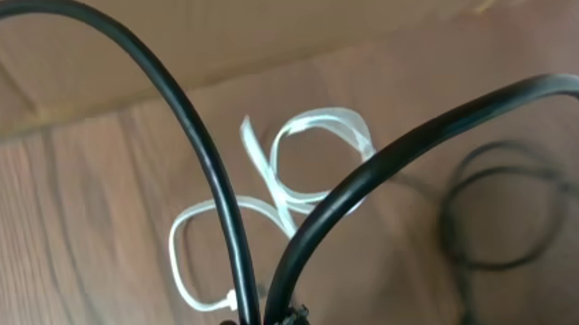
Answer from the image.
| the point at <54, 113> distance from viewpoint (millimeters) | 388 |
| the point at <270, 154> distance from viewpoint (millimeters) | 400 |
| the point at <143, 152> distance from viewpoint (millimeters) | 387 |
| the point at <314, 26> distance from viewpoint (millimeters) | 411 |
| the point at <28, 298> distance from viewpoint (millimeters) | 328 |
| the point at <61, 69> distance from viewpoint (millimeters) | 351 |
